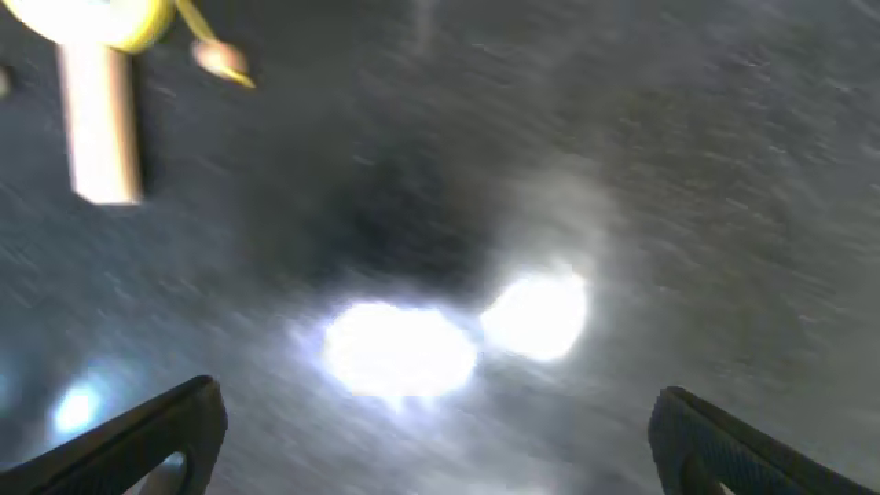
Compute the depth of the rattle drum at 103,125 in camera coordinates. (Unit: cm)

15

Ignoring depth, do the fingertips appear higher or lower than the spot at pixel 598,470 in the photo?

higher

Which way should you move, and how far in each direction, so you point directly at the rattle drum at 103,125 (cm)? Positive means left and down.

12, -4

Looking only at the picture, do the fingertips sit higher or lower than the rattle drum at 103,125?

lower

